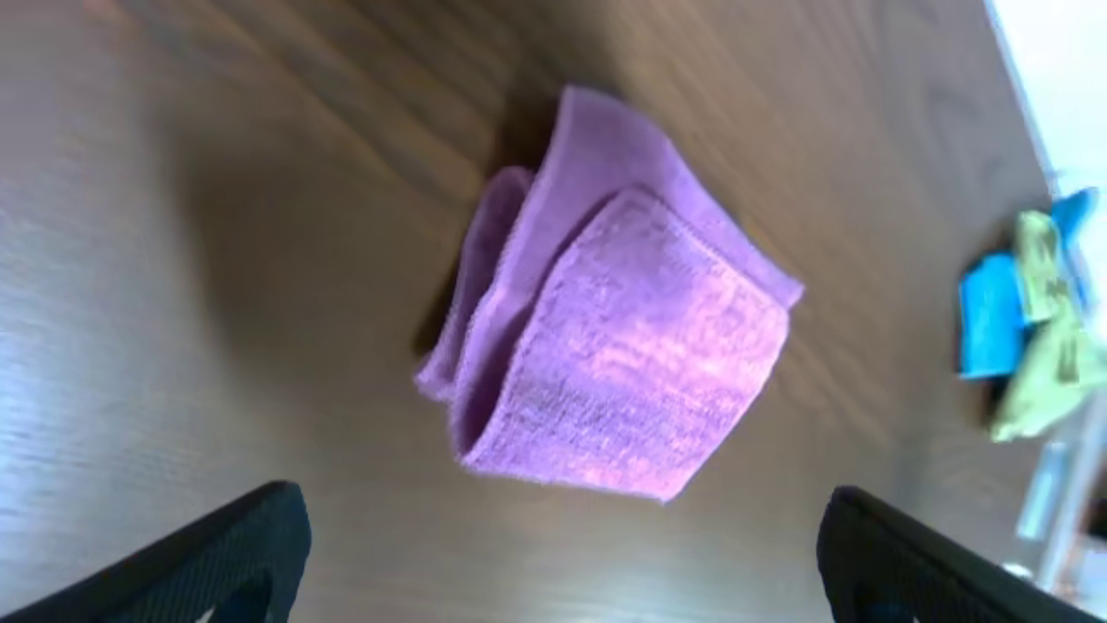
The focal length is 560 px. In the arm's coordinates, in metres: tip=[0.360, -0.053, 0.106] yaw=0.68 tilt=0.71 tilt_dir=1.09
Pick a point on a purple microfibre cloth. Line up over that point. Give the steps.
Purple microfibre cloth: pixel (597, 369)
Going straight down, the gripper lands at: (335, 357)
Error right in the picture ~ 0.071 m
Error up in the picture ~ -0.003 m
Picture right, in the arm's axes = (cos(yaw), sin(yaw)) = (cos(0.68), sin(0.68)) = (0.778, 0.629)
Picture up, in the arm's axes = (-sin(yaw), cos(yaw)) = (-0.629, 0.778)
Move = error right * picture right + error up * picture up = 0.071 * (0.778, 0.629) + (-0.003) * (-0.629, 0.778) = (0.057, 0.042) m
Target = tip + move = (0.360, -0.053) + (0.057, 0.042) = (0.417, -0.011) m
Length of the move = sqrt(0.057**2 + 0.042**2) = 0.071 m
Lined up before moving (within 0.02 m)? 0.071 >= 0.02, so no
